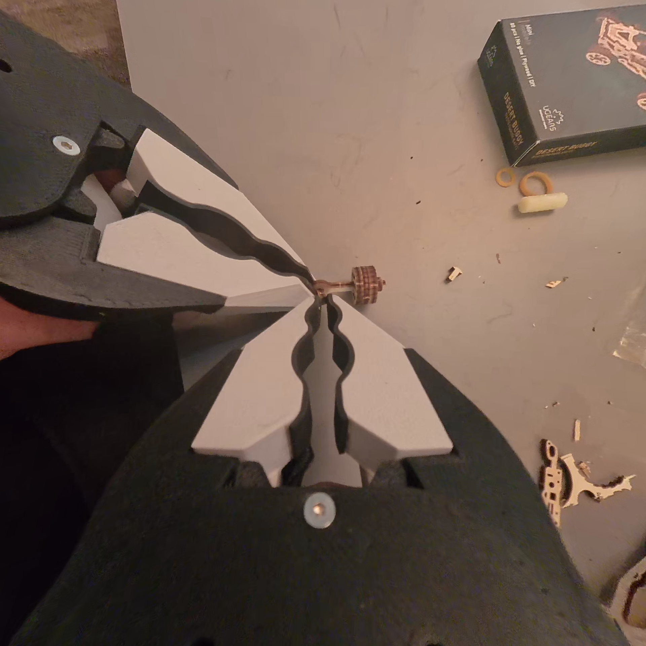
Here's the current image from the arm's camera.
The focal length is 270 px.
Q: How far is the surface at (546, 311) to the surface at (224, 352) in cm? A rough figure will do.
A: Somewhere around 20 cm.
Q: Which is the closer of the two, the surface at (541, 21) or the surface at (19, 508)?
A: The surface at (19, 508) is nearer.
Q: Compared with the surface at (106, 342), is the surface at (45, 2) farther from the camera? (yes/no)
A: yes
